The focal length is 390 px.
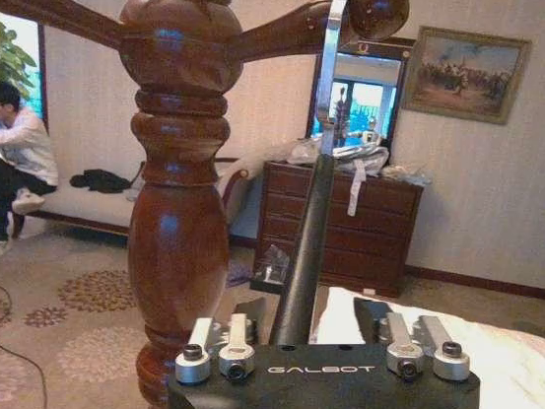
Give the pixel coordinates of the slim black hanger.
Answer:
(306, 257)

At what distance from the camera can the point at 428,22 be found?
9.705 feet

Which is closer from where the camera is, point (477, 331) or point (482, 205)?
point (477, 331)

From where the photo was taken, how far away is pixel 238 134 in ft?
11.121

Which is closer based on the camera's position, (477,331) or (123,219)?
(477,331)

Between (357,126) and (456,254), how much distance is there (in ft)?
4.680

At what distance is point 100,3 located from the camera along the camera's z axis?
3.314m

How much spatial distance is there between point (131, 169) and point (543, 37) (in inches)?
138.89

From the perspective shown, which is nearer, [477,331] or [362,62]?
[477,331]

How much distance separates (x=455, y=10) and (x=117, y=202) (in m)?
2.970

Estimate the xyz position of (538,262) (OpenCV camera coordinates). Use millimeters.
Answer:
(2294, 500, 3218)

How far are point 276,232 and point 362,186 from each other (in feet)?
2.431

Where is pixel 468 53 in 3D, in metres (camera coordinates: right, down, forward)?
(1.505, -1.158, 2.958)

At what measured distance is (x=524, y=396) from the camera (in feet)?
3.493

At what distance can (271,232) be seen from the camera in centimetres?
303.8

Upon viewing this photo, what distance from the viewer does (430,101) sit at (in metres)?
3.083

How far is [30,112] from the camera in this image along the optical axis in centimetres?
289.2

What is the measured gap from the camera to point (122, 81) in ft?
11.309

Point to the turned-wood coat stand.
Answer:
[179, 207]
